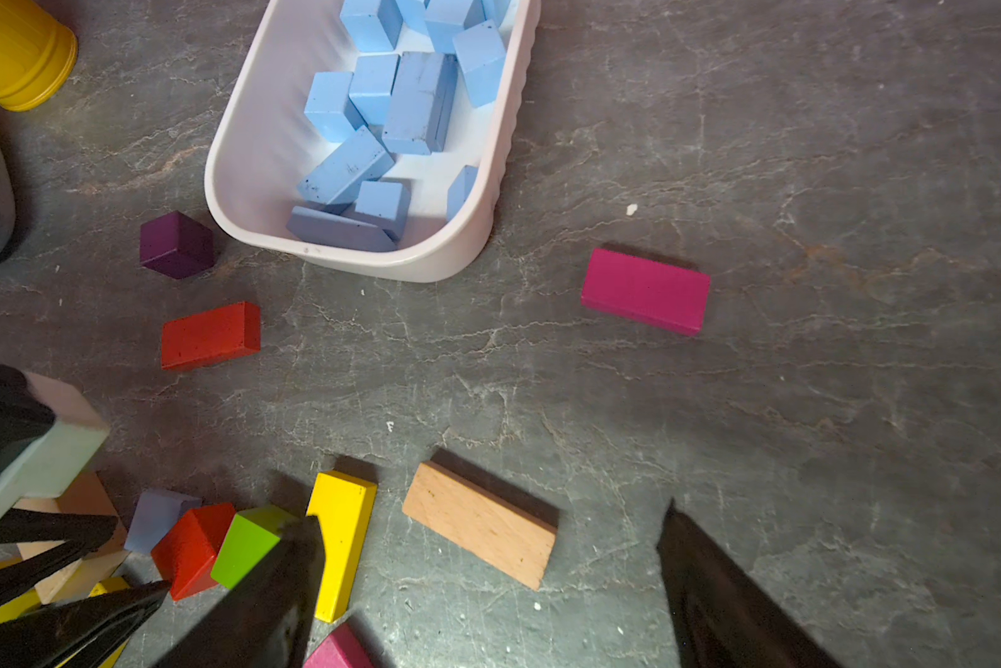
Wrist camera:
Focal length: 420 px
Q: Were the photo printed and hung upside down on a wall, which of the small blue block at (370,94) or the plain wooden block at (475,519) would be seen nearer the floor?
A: the small blue block
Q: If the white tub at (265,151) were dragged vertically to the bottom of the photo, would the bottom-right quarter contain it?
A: no
